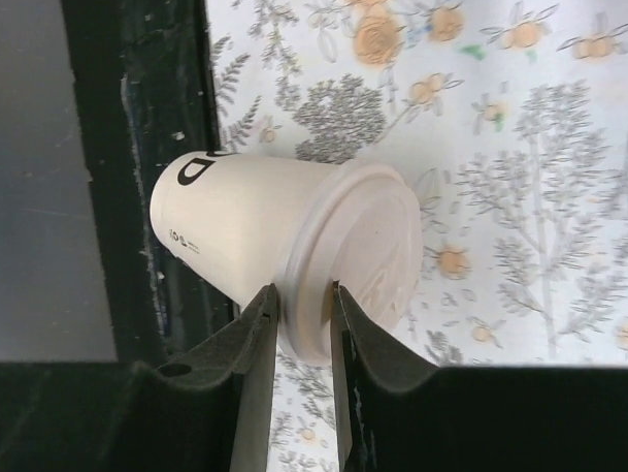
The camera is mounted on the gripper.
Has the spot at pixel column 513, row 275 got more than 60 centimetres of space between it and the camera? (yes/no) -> No.
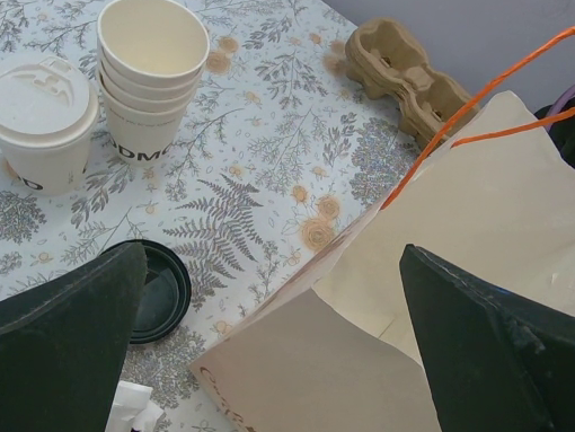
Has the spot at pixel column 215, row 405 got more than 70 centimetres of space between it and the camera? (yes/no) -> No.
